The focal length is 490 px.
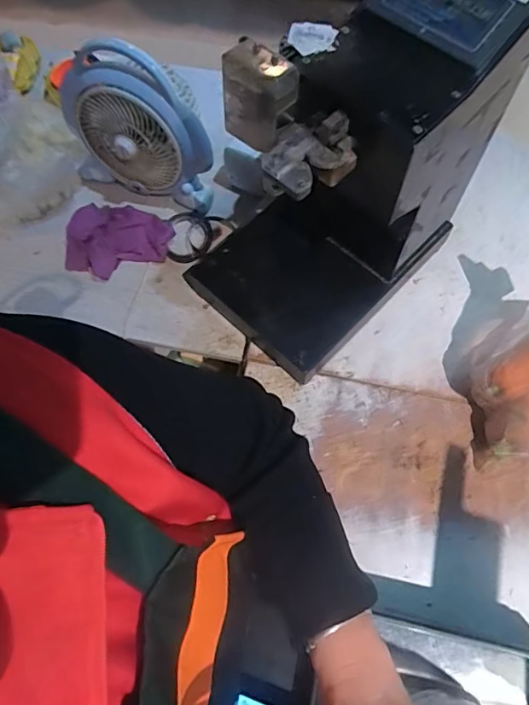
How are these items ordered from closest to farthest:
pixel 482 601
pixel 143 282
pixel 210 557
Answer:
pixel 210 557
pixel 482 601
pixel 143 282

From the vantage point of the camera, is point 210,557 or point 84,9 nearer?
point 210,557

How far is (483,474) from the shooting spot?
69.7cm

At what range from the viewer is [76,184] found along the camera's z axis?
0.918 metres

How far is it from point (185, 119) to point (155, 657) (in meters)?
0.727

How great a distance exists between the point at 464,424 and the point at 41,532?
64.5 centimetres

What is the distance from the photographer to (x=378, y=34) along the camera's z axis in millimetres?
492

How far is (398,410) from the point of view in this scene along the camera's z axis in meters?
0.739

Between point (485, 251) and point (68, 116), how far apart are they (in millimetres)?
733

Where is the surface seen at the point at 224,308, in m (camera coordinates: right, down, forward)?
(-0.063, -0.070, 0.785)

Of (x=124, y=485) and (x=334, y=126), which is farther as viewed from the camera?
(x=334, y=126)

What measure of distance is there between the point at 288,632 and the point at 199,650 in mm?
275

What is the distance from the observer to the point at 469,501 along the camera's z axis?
688 millimetres

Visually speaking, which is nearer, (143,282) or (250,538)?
(250,538)

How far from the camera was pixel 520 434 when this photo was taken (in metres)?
0.650

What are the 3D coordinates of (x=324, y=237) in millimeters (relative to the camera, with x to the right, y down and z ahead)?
(96, -184, 790)

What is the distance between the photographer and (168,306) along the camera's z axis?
2.706 ft

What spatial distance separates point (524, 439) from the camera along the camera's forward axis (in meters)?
0.650

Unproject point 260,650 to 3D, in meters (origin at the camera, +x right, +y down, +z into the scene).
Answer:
(-0.004, 0.327, 0.540)

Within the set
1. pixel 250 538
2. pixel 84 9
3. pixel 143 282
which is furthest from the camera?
pixel 84 9

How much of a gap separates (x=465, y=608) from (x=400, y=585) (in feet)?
0.283

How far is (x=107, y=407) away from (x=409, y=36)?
0.464 metres

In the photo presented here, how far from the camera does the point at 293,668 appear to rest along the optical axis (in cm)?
52.7
